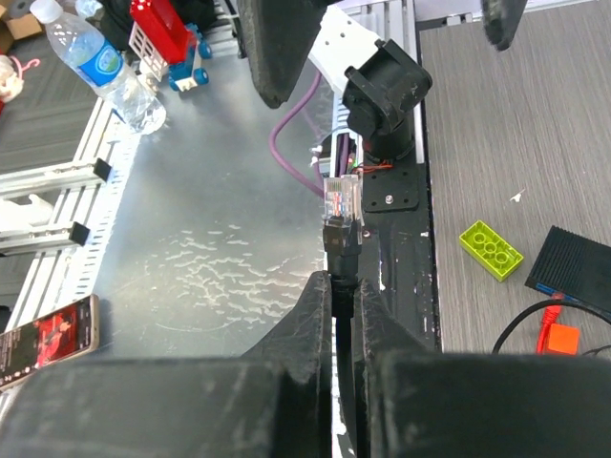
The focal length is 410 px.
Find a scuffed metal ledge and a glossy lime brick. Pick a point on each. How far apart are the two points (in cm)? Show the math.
Scuffed metal ledge: at (213, 248), depth ~ 55.4 cm
Glossy lime brick: at (491, 249), depth ~ 45.3 cm
Gap across the image ~ 34.0 cm
Depth gap = 55.4 - 45.3 = 10.1 cm
Straight-line distance = sqrt(gap across the image**2 + depth gap**2) = sqrt(34.0**2 + 10.1**2) = 35.5 cm
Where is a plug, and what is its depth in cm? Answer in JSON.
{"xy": [341, 198], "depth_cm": 12.7}
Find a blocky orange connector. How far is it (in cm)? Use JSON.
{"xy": [558, 339], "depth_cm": 38.6}
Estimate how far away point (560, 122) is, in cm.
52.0
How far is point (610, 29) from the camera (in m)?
0.567
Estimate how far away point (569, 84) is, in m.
0.542
